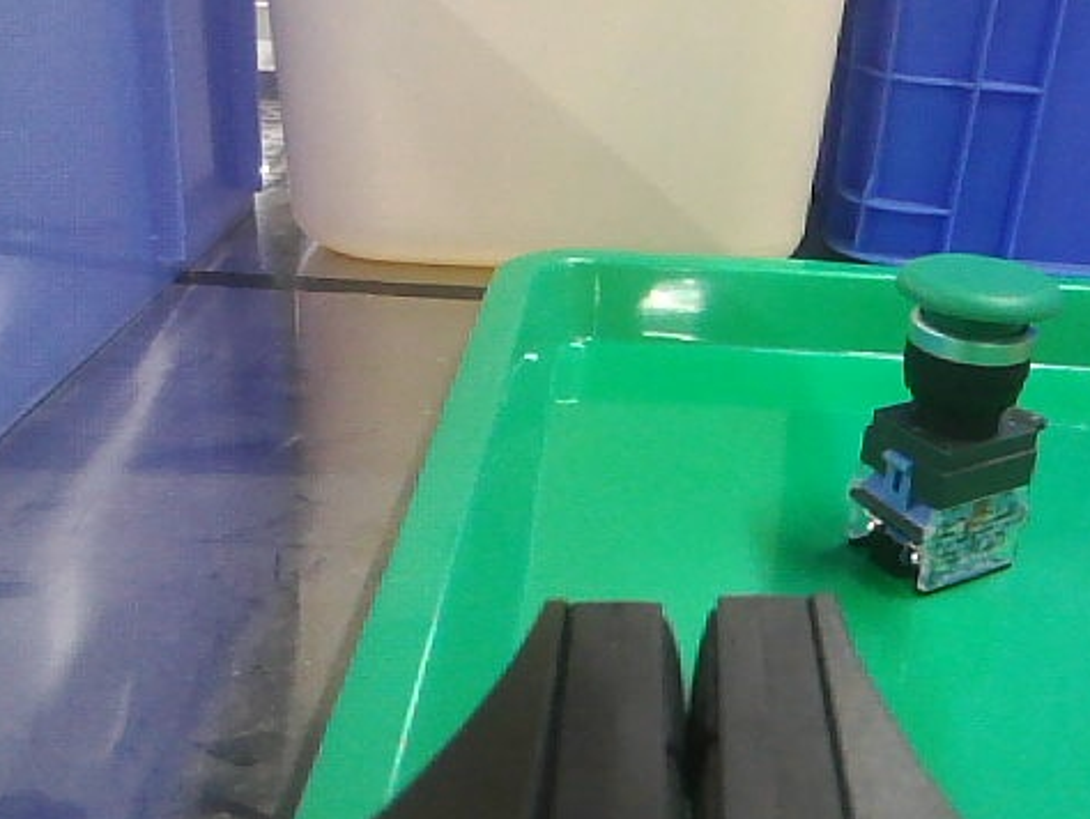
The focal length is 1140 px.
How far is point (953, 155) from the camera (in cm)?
49.1
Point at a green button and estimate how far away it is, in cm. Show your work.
Position in the image: (971, 288)
Edge pixels: (897, 283), (1061, 301)
Apparent size = √((1061 - 897)² + (301 - 283)²) = 165 px
Real size ≈ 3.6 cm
Depth = focal length × real size / apparent size = 1140 × 3.6 / 165 = 24.9 cm
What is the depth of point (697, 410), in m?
0.364
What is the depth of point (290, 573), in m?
0.270
